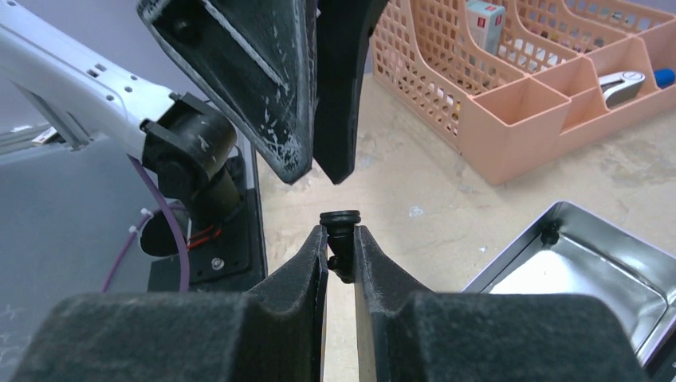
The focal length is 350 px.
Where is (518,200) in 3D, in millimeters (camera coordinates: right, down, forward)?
(199, 4, 394)

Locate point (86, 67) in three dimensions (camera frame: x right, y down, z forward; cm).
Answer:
(-23.2, -11.7, 30.8)

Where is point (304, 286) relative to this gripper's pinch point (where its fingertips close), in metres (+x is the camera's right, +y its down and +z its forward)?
(-0.008, 0.006, -0.068)

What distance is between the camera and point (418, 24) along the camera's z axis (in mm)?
564

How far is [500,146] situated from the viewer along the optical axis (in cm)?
37.1

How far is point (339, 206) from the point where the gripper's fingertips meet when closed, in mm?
279

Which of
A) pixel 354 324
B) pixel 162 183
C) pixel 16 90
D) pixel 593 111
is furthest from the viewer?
pixel 16 90

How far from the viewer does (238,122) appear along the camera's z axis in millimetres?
132

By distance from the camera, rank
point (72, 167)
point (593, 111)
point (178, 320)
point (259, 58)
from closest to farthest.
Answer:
1. point (178, 320)
2. point (259, 58)
3. point (593, 111)
4. point (72, 167)

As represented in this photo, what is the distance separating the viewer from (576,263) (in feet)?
1.081

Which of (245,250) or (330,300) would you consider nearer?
(330,300)

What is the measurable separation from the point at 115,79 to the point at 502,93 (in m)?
0.405

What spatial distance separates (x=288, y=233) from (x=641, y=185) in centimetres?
40.2

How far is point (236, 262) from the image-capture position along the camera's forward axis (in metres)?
0.380

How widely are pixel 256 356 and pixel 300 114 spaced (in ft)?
0.319

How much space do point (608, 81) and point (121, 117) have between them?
0.558 meters

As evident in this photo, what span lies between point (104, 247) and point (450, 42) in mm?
549

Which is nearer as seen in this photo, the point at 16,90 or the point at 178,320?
the point at 178,320

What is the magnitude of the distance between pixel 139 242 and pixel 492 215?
420 mm

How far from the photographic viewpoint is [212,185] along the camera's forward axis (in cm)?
37.8

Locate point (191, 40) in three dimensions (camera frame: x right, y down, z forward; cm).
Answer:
(-5.9, -6.0, 13.2)

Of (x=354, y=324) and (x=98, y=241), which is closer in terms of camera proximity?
(x=354, y=324)

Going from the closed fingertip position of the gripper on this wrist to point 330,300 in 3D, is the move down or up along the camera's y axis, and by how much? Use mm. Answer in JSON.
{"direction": "down", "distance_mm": 89}

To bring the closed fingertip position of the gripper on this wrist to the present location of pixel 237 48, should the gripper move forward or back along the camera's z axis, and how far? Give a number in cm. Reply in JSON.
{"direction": "back", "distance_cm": 2.1}

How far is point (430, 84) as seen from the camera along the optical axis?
1.515ft

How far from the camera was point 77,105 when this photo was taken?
12.53 inches

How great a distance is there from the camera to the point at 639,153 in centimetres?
41.2
